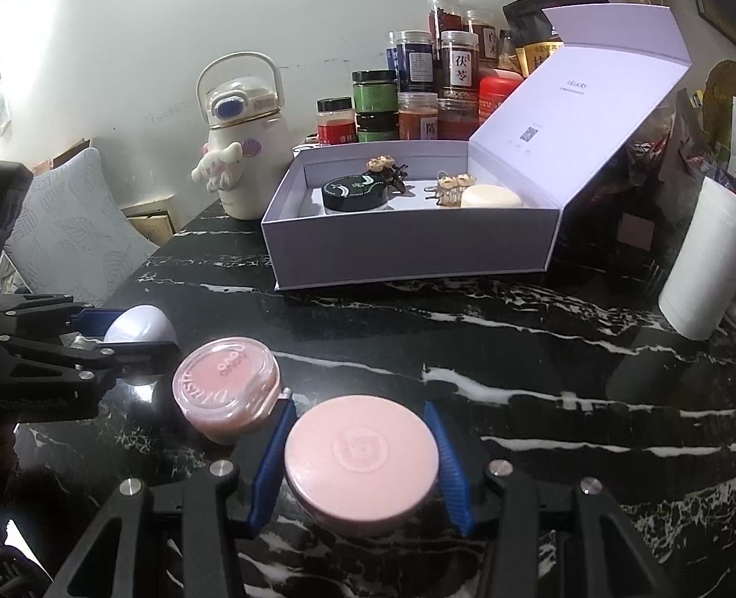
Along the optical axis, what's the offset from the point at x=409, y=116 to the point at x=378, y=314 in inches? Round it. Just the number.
-8
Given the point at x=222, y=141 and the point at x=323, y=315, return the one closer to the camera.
point at x=323, y=315
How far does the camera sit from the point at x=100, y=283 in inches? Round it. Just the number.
25
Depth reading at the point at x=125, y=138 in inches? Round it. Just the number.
28
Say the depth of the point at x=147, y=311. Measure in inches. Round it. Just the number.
6
